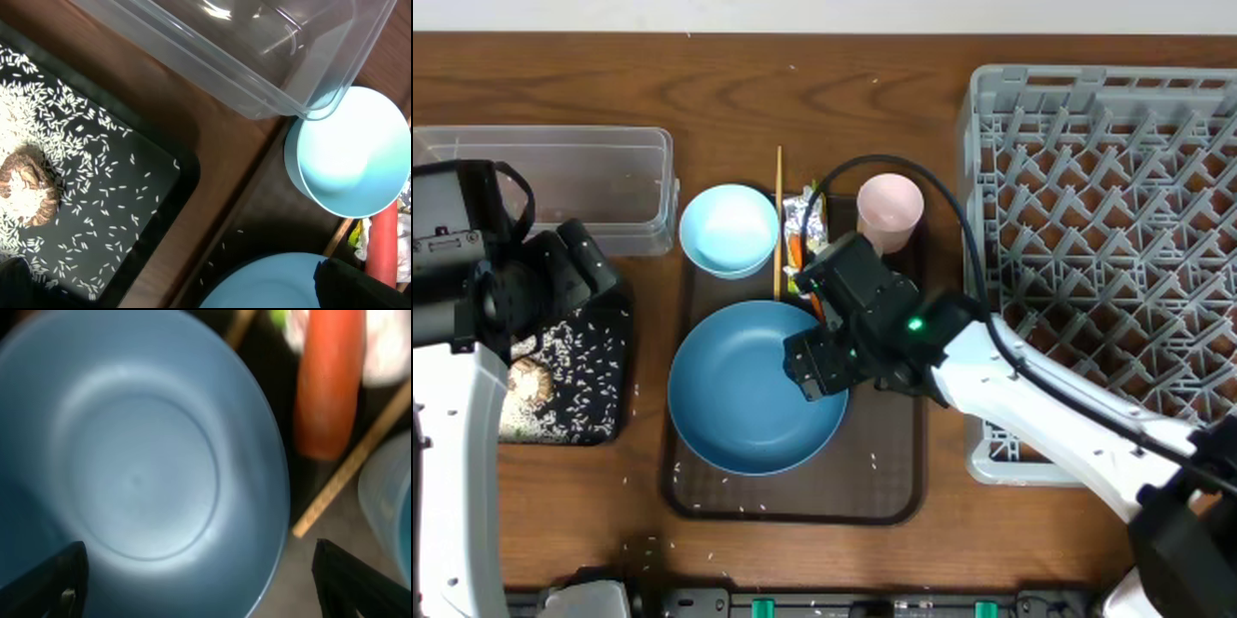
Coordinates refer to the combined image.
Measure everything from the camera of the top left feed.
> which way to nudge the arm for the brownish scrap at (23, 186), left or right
Left.
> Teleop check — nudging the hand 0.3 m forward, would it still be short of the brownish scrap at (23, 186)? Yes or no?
No.
